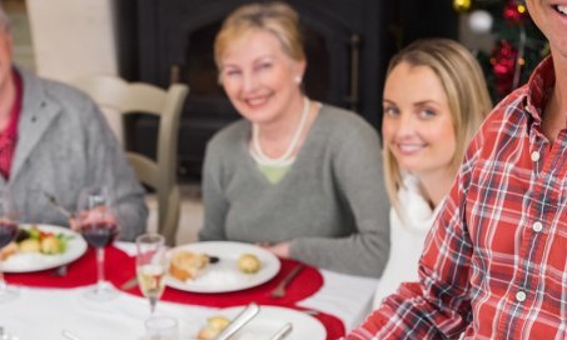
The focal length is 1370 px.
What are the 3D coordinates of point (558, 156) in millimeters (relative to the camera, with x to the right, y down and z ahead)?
(300, -14, 1524)

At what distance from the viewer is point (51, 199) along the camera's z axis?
119 inches

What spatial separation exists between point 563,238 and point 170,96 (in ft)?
6.70

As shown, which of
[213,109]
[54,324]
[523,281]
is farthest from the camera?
[213,109]

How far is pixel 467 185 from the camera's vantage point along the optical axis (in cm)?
166

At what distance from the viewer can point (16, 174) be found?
311cm

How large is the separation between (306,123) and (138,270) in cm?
78

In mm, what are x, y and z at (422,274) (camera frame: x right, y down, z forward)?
(176, 133, 1754)

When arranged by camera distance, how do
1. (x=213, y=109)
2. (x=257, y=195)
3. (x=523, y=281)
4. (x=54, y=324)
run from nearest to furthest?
(x=523, y=281), (x=54, y=324), (x=257, y=195), (x=213, y=109)

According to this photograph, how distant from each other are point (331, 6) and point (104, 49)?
0.82 meters

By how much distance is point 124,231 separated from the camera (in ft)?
10.2

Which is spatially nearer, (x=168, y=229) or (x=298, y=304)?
(x=298, y=304)

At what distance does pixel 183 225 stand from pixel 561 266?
11.3ft

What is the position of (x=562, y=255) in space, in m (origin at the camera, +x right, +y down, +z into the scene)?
(0.30, 0.09, 1.50)

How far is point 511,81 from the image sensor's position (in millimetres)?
3396

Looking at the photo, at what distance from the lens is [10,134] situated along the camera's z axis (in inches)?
124

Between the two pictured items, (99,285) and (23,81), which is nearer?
(99,285)

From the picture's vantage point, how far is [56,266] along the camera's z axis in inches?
107

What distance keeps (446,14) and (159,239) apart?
9.25 feet

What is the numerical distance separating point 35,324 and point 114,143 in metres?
0.87

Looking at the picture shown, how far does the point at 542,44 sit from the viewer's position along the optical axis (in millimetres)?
3322

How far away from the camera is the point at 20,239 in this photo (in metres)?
2.81
